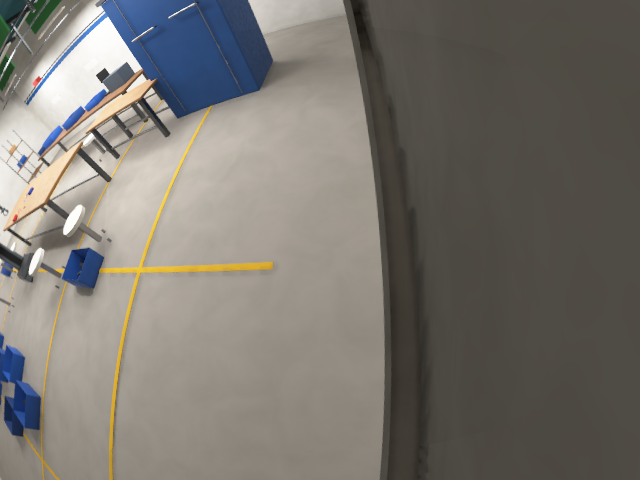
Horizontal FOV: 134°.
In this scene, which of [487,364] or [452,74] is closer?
[487,364]

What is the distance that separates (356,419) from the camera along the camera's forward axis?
114.1 centimetres

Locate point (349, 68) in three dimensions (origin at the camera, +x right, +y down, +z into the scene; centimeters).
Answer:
(34.3, -199.1, 273.8)

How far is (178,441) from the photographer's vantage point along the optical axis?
4.047 ft

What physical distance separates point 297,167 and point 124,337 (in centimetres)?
196.4

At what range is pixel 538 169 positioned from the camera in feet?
0.605

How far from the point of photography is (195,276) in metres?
1.811

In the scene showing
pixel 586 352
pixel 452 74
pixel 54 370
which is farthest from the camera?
pixel 54 370

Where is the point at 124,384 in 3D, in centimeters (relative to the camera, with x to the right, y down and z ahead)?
(-148.9, 110.1, 150.6)

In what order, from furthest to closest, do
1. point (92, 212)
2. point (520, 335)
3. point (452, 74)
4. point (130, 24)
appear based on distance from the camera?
point (92, 212) → point (130, 24) → point (452, 74) → point (520, 335)

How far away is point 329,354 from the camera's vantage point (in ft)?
4.407

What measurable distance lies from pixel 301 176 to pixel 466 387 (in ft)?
5.949

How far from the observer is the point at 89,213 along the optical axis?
2848 millimetres

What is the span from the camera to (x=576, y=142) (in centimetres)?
12.3

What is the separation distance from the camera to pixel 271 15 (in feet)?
13.401

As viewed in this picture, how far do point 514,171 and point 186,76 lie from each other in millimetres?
3647

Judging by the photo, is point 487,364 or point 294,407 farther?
point 294,407

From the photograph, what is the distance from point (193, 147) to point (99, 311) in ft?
6.495

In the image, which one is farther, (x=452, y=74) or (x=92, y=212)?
(x=92, y=212)

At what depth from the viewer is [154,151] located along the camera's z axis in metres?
2.991

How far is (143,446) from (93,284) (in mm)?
1678

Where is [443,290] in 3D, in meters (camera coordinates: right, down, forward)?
(0.334, 0.136, 0.680)

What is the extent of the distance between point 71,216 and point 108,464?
93.77 inches
